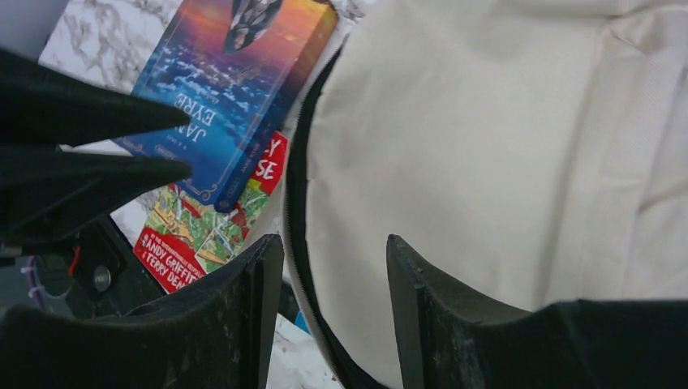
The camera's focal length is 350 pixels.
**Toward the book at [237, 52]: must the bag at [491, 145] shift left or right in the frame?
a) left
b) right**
a

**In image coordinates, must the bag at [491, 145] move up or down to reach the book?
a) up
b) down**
a

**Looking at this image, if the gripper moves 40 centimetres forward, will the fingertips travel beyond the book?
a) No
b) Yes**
b

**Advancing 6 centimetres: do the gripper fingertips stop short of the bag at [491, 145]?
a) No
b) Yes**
b

